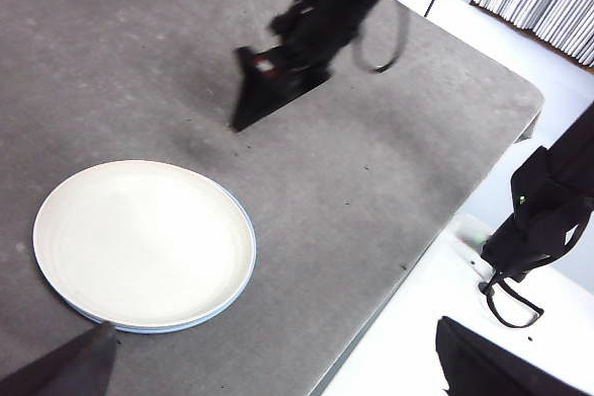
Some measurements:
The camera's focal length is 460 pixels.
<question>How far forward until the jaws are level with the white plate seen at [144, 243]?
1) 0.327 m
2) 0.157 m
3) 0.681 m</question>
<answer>1</answer>
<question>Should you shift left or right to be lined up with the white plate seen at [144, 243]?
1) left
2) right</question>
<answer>1</answer>
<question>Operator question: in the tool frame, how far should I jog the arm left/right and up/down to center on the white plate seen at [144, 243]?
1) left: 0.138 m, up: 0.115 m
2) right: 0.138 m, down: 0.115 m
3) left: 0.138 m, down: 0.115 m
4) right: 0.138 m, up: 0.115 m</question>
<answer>3</answer>
